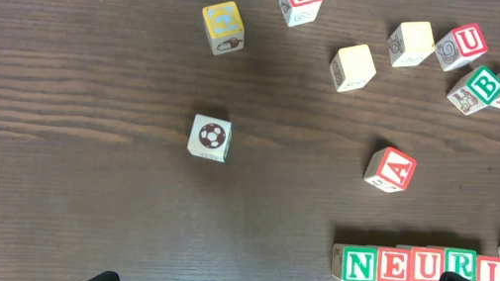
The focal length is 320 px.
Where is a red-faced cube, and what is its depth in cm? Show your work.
Pixel: (393, 165)
Opposite edges: (381, 188), (400, 151)
Apparent span = √((400 − 381)² + (188 − 151)²) = 42 px
True span ≈ 3.7 cm
Distance from the camera = focal length × true span / apparent span = 320 × 3.7 / 42 = 28.2 cm
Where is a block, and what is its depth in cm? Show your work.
Pixel: (221, 15)
Opposite edges: (206, 32), (241, 23)
Apparent span = √((241 − 206)² + (32 − 23)²) = 36 px
True span ≈ 3.2 cm
Distance from the camera = focal length × true span / apparent span = 320 × 3.2 / 36 = 28.4 cm
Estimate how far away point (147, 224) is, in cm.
27.8
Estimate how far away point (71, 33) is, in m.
0.293
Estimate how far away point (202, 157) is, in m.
0.291
